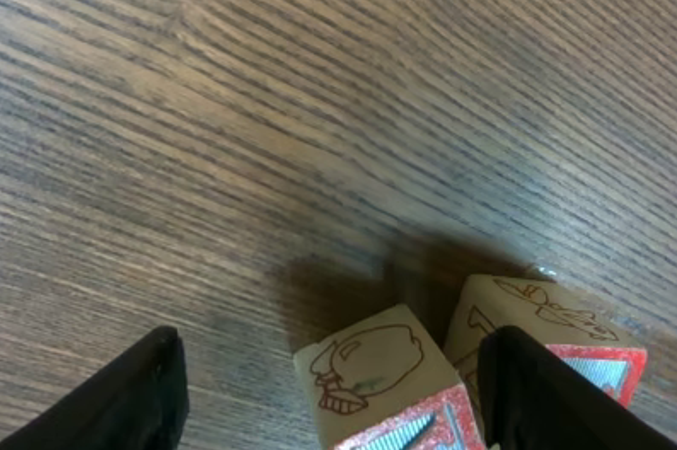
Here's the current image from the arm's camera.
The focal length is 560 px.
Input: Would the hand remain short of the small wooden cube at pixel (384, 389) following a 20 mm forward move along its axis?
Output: no
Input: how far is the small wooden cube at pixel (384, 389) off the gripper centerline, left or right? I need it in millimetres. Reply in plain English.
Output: To be in line with the small wooden cube at pixel (384, 389), the fingertips should slide 9 mm to the right.
